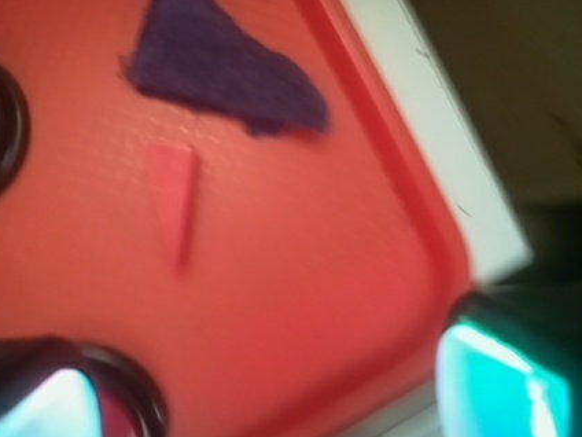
The camera's distance to the wedge at (177, 204) comes out to 0.210 m.
The distance between the lens and pixel (391, 340) is 0.249 m.
From where the picture was taken, pixel (459, 198) is about 0.256 m away.
The distance from the camera to pixel (434, 84) is 0.254 m.
The estimated depth of pixel (378, 261) from the camera is 0.248 m.
The camera is separated from pixel (372, 131) by 0.243 m.
Seen from the camera, pixel (530, 28) lies at a depth of 0.236 m.
Pixel (372, 131) and the wedge at (177, 204) sit about 0.109 m from each other.
